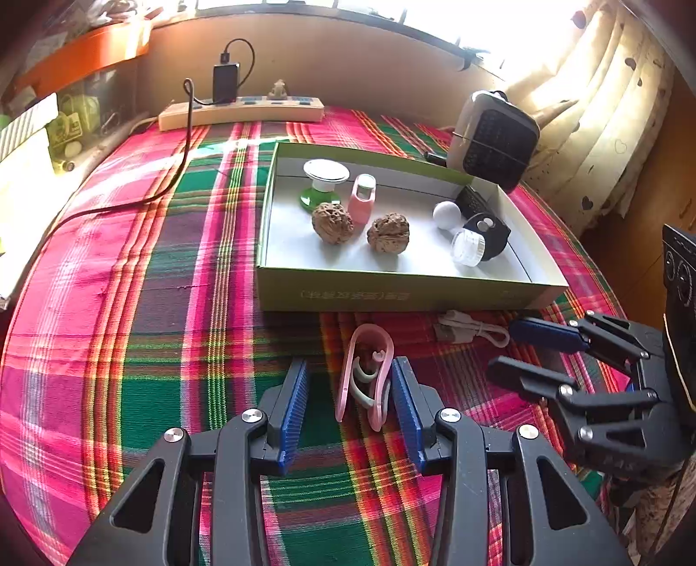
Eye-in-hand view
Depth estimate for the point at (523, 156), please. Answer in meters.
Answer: The depth of the point at (523, 156) is 0.265 meters.
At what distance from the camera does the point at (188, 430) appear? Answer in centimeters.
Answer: The point at (188, 430) sits 9.7 centimeters from the camera.
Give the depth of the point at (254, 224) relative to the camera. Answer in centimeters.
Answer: The range from the camera to the point at (254, 224) is 18.1 centimeters.
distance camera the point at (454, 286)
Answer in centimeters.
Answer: The camera is separated from the point at (454, 286) by 14.5 centimeters.
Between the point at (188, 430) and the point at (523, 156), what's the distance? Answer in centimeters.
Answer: The 3D distance between the point at (188, 430) and the point at (523, 156) comes to 42.8 centimeters.
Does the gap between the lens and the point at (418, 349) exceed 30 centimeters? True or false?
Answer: false
